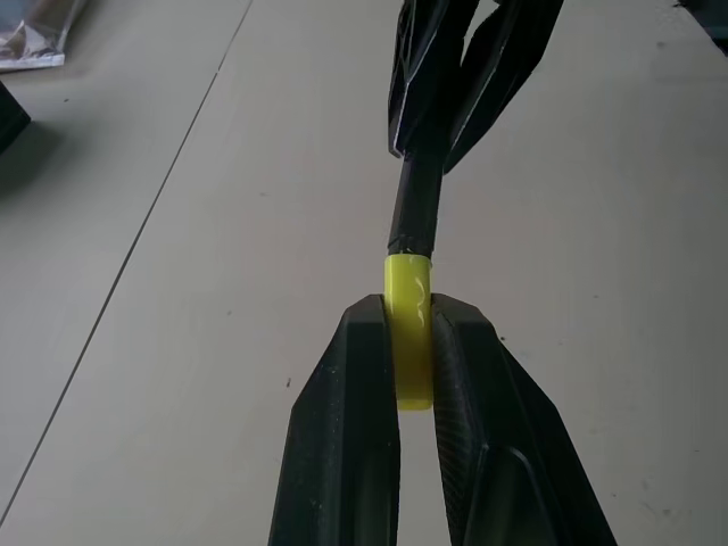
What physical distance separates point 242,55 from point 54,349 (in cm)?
26.4

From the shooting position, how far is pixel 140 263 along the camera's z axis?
24.3cm

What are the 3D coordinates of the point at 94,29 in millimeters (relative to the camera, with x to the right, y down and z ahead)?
(-249, -228, 407)

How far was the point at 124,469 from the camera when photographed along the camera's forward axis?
18.0 centimetres

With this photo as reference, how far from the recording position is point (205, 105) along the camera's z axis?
32.5cm

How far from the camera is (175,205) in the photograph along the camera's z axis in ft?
0.875

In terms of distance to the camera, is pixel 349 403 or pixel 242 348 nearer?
pixel 349 403

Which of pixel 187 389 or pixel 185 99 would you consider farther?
pixel 185 99

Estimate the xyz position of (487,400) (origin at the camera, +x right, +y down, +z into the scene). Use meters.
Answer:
(0.018, 0.018, 0.064)

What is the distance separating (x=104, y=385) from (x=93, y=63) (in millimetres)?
311

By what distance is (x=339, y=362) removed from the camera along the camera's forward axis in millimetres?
72

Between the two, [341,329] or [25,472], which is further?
[25,472]

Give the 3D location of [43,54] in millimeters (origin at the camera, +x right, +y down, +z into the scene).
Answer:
(-258, -178, 354)

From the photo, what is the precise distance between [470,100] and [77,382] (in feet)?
0.676

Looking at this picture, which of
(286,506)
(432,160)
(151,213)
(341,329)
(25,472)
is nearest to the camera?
(286,506)

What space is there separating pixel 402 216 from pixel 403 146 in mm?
22

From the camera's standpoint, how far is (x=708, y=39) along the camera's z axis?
0.319m

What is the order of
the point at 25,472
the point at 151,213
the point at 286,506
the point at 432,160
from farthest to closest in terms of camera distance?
the point at 151,213, the point at 25,472, the point at 432,160, the point at 286,506

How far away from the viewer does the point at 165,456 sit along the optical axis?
0.181 meters

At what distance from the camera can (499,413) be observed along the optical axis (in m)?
0.063

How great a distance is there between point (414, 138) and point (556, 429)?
76 mm

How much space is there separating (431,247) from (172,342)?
0.159 meters

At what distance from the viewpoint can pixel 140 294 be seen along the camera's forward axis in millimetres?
231
